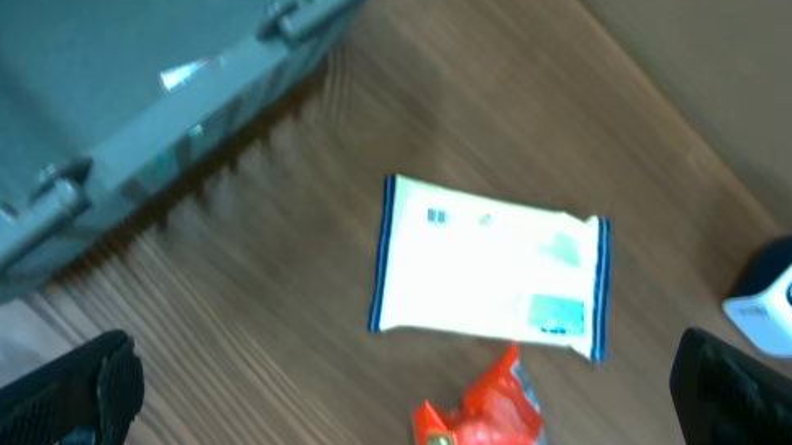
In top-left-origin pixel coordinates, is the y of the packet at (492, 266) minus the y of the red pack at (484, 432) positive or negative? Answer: negative
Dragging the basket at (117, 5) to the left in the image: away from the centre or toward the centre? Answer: away from the centre
